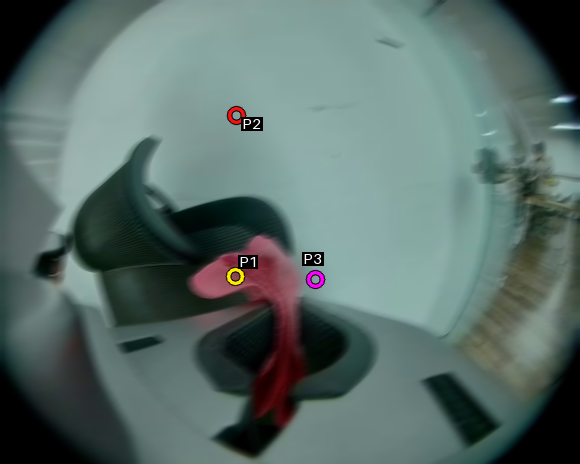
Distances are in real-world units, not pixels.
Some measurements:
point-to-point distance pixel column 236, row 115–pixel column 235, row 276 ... 11.0 in
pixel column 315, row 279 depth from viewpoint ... 10.1 in
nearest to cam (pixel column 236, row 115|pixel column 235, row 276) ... pixel column 235, row 276
